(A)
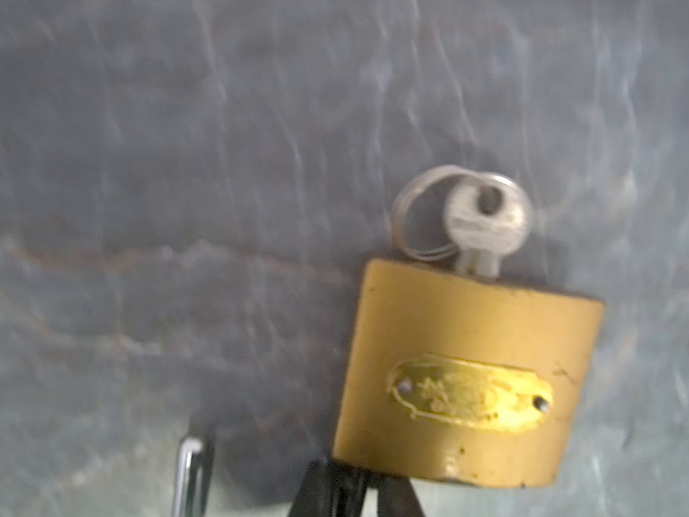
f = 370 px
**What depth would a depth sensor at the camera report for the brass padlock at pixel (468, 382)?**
7.2 centimeters

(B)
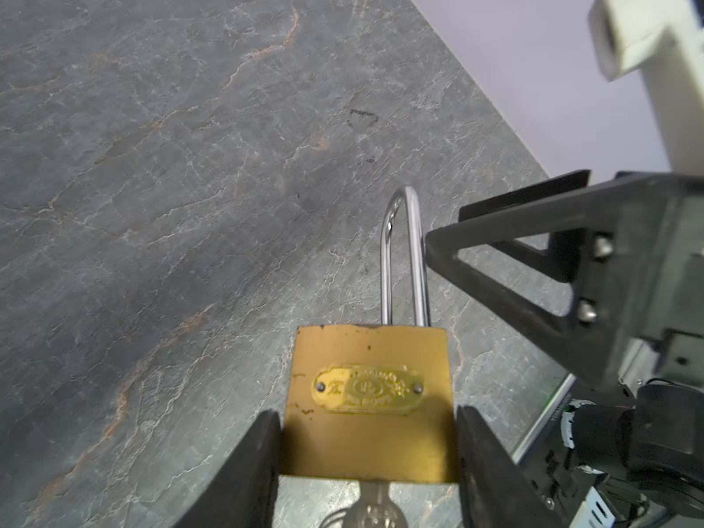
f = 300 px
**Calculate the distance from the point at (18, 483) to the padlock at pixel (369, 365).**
30.9 centimeters

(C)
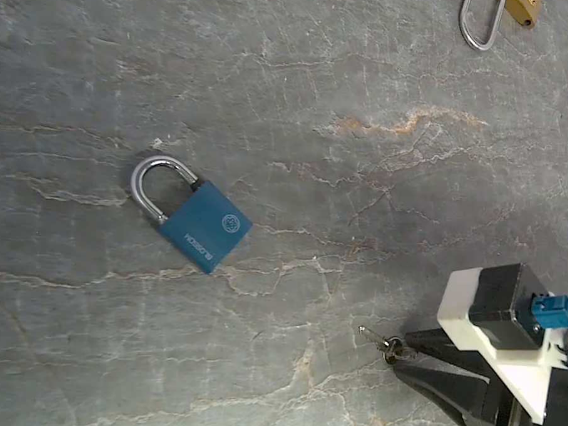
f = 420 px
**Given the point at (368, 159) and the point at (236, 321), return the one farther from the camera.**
The point at (368, 159)

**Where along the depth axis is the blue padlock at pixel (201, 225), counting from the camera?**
25.6 centimeters

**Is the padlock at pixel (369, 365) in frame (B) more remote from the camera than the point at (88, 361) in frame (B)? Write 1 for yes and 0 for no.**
0

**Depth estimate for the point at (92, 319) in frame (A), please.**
8.3 centimeters

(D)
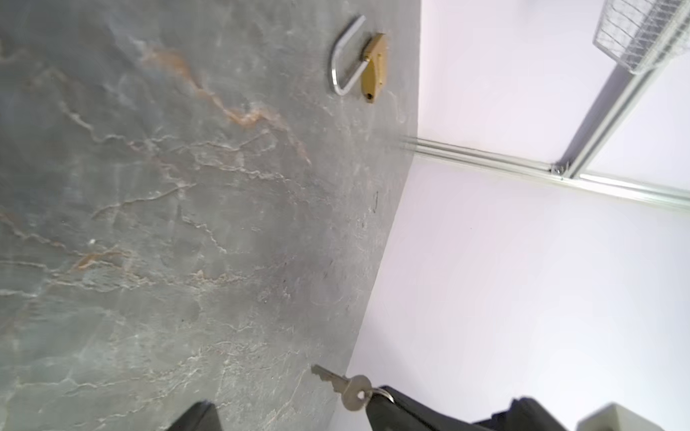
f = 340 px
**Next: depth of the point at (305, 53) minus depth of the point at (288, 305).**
-7.6 centimeters

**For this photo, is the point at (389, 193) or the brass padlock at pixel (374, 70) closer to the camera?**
The brass padlock at pixel (374, 70)

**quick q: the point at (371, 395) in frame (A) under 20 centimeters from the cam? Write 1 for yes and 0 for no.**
1

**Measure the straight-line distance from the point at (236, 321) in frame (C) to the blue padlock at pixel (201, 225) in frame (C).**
5.8 centimeters

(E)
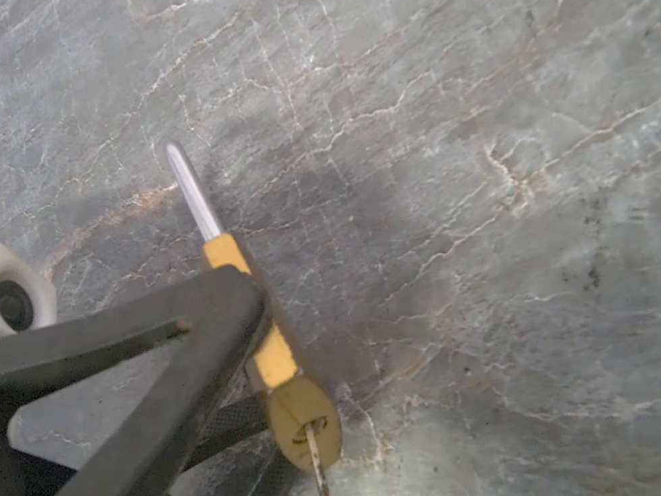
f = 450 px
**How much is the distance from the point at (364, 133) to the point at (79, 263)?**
15.6 centimeters

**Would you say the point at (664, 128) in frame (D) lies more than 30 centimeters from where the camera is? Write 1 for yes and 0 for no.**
1

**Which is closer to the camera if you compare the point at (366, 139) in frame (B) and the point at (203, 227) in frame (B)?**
The point at (203, 227) in frame (B)

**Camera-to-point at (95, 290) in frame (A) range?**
8.2 centimeters

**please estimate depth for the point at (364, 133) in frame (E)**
16.6 centimeters

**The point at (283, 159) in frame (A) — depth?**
8.3 centimeters

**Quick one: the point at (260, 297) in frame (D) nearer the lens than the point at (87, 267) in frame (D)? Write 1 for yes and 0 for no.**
0

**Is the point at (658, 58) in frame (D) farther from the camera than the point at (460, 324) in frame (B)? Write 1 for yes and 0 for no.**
1

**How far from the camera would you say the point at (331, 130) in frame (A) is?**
8.4 centimeters

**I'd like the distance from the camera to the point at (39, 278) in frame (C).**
23.9 centimeters

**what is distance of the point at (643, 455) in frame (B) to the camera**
23.9 centimeters

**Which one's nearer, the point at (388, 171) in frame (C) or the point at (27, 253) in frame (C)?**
The point at (27, 253) in frame (C)

